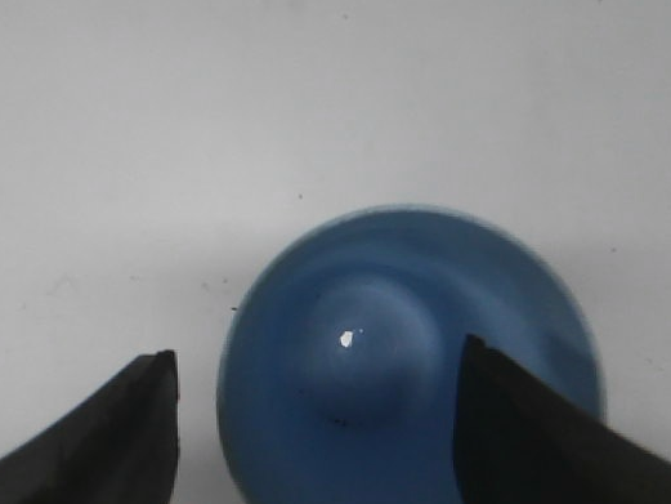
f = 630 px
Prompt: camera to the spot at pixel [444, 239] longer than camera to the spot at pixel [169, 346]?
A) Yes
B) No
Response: B) No

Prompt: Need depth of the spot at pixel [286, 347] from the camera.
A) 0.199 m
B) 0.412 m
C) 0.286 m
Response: A) 0.199 m

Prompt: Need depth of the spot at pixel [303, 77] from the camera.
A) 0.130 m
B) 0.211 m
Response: B) 0.211 m

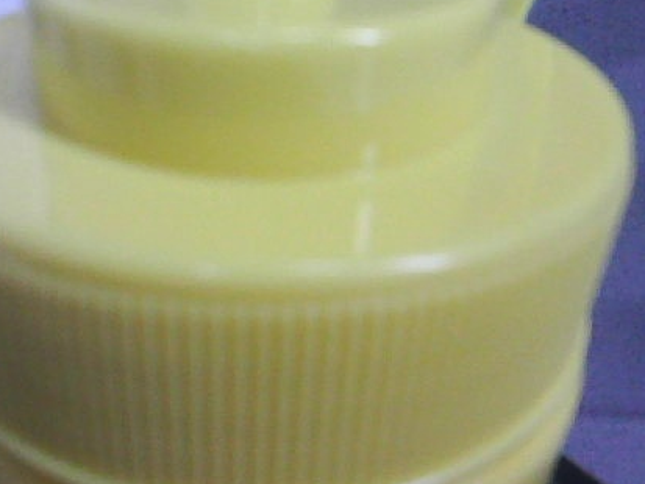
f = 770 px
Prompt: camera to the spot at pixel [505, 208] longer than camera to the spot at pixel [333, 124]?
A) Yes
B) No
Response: A) Yes

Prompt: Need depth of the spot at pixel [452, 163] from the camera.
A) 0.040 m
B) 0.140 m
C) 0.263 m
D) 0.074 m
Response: D) 0.074 m

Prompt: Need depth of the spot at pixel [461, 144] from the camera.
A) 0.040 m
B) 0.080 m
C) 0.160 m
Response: B) 0.080 m

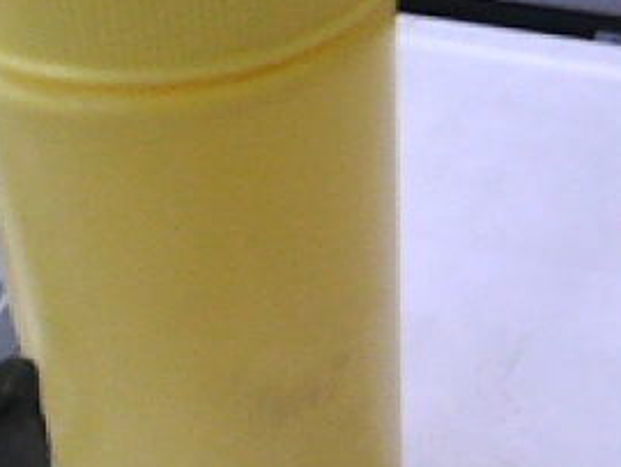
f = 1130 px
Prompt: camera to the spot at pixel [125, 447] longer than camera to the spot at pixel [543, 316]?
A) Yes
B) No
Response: B) No

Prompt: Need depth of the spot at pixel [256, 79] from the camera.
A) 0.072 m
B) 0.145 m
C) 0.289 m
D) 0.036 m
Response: B) 0.145 m

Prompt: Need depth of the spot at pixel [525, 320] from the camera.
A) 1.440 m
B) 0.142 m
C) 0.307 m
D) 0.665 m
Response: C) 0.307 m

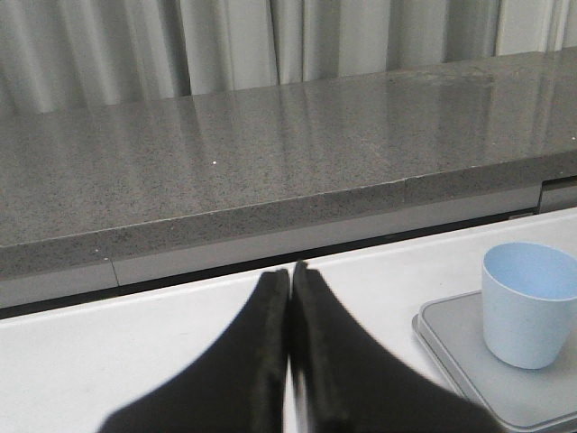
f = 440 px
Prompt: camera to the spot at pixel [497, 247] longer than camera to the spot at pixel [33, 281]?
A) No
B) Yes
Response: A) No

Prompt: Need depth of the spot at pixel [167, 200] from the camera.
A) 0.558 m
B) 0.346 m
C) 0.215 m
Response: A) 0.558 m

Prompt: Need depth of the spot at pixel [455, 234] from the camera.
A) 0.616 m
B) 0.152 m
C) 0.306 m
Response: A) 0.616 m

